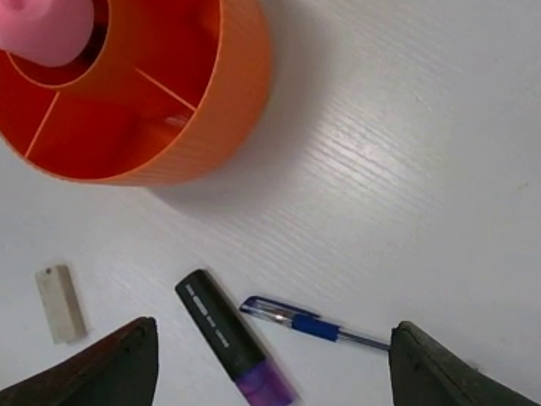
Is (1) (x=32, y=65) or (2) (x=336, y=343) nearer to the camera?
(1) (x=32, y=65)

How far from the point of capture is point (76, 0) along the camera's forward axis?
0.839 feet

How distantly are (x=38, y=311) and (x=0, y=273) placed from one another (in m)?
0.044

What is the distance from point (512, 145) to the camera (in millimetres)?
319

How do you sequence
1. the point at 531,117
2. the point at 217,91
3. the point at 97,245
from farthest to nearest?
the point at 97,245, the point at 531,117, the point at 217,91

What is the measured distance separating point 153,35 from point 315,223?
0.141 m

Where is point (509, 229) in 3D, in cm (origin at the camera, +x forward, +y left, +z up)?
(31.8, -13.5, -1.5)

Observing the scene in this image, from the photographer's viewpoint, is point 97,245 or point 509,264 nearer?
point 509,264

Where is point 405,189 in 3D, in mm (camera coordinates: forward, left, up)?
(338, -79, 7)

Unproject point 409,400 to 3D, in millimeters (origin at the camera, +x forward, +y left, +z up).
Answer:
(118, -30, -42)

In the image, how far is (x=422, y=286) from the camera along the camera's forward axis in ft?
1.092

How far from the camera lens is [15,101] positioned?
0.332 metres

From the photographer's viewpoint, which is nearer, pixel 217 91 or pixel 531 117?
pixel 217 91

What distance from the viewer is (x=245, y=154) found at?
14.65 inches

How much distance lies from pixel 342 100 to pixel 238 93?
0.076m

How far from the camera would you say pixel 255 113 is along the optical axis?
339 millimetres

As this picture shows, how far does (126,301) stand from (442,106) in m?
0.243

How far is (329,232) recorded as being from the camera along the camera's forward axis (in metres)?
0.353

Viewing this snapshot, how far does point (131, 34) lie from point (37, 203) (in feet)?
0.639

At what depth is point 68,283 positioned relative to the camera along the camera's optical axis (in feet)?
1.353

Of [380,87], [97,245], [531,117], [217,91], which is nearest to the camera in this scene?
[217,91]

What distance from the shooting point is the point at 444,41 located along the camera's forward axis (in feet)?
1.091

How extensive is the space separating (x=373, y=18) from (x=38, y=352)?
32.9 centimetres
